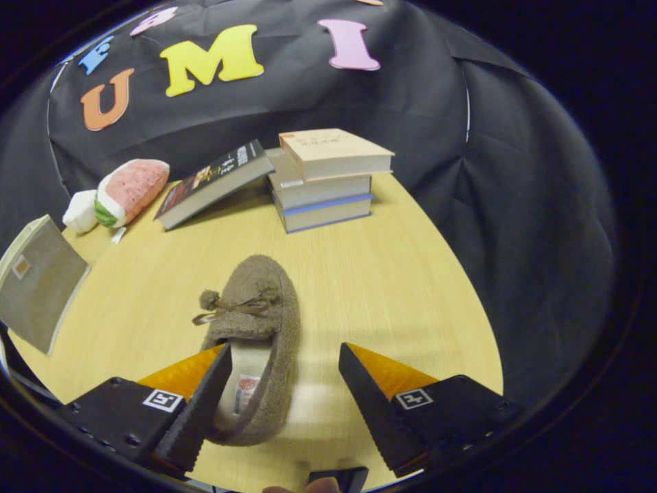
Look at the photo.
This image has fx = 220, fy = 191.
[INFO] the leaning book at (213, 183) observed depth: 33.9 cm
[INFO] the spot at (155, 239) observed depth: 33.9 cm
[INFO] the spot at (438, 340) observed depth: 20.4 cm
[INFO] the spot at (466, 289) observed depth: 26.6 cm
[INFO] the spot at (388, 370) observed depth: 10.2 cm
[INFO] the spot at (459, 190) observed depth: 71.0 cm
